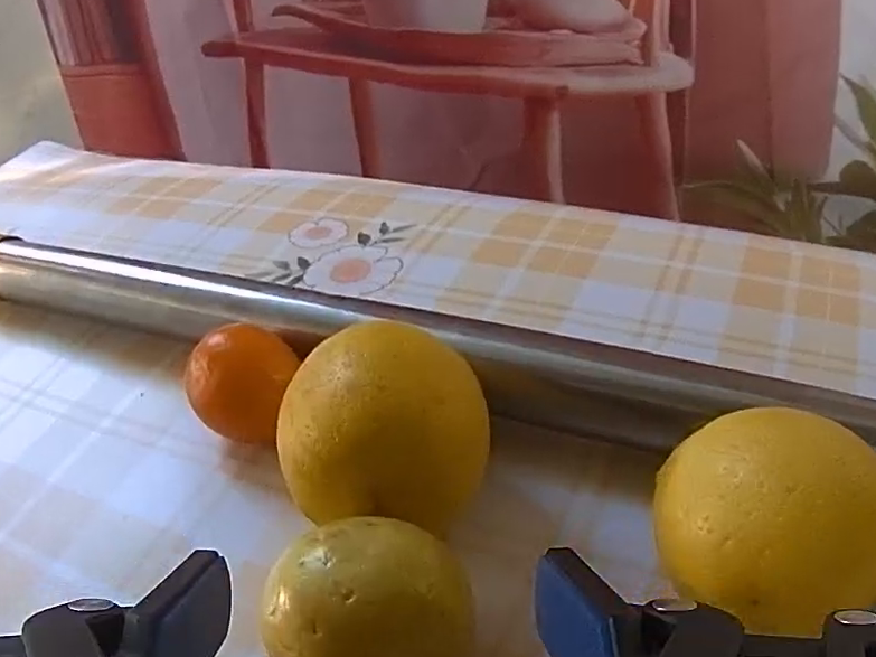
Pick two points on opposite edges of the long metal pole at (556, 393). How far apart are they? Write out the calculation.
Actual span ≈ 2.7 cm
Endpoints: (549, 429), (570, 336)
Span in pixels = √((570 − 549)² + (429 − 336)²) = 95 px
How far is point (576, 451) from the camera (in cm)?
23.9
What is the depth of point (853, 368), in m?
0.247
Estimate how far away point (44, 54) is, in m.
1.098
